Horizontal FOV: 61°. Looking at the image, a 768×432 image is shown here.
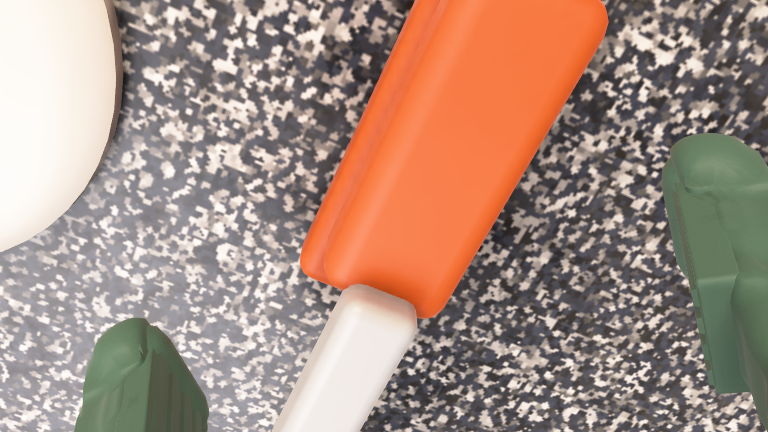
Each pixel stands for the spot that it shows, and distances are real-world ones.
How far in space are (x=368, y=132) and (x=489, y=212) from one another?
0.058m

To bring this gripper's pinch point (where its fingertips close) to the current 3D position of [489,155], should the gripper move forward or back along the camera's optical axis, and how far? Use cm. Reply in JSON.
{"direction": "forward", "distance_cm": 8.1}

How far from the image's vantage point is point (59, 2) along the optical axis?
0.779ft

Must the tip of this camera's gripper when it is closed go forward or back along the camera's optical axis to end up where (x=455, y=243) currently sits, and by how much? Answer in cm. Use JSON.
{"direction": "forward", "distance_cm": 9.5}

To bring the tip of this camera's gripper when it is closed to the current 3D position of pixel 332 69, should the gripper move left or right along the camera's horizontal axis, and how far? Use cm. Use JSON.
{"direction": "left", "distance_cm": 2.7}

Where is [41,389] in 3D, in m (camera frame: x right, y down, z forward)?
(-0.174, 0.088, 0.333)

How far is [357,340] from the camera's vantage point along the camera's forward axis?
0.229 meters

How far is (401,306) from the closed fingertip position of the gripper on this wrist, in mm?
102

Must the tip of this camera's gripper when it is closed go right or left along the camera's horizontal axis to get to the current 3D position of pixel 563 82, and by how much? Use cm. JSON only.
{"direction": "right", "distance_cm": 5.0}

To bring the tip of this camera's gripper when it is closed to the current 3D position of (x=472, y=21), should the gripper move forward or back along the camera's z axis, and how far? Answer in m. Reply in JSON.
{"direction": "forward", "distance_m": 0.063}

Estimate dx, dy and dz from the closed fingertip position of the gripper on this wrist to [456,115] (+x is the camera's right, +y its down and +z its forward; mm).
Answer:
(17, -47, 75)

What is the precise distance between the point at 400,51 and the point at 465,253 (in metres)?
0.077

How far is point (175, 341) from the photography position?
0.321m

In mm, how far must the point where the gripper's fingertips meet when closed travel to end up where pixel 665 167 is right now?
53

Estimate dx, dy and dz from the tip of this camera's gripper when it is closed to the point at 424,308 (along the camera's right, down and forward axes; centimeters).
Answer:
(0.9, 1.9, 10.7)

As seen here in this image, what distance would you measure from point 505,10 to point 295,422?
0.163m

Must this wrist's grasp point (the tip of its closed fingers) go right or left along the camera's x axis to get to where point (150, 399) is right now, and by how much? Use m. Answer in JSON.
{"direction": "left", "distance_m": 0.047}

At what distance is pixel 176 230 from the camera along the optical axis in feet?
0.965

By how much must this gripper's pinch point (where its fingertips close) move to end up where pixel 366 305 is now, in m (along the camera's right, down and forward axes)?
(-0.012, 0.016, 0.092)

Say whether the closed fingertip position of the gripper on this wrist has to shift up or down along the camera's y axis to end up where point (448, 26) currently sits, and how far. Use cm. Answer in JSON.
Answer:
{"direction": "up", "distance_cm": 7.3}
